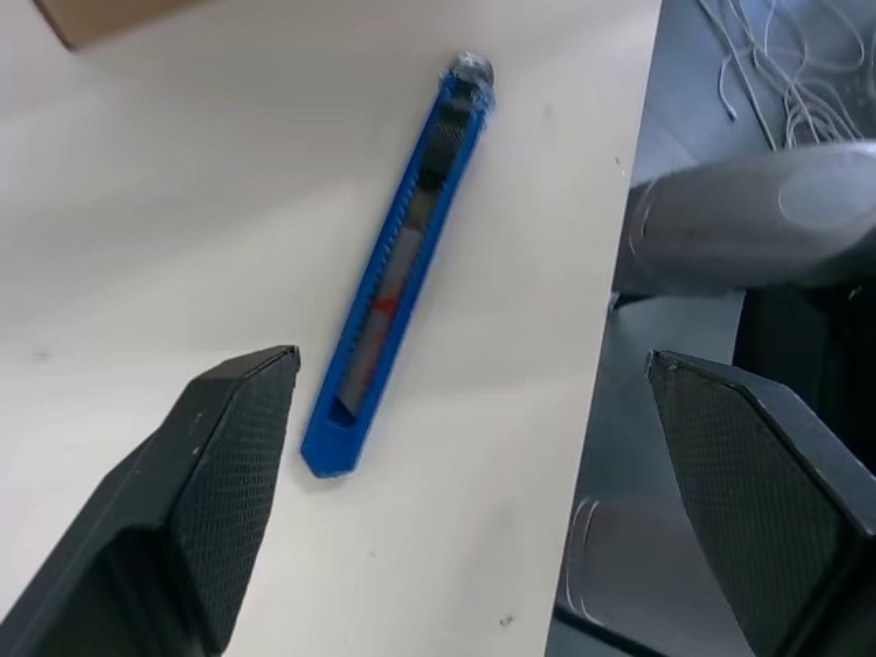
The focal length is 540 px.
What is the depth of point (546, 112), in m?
0.18
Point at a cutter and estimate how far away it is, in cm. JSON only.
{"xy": [404, 266], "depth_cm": 14.7}
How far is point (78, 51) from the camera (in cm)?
15.1
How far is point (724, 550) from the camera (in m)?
0.08
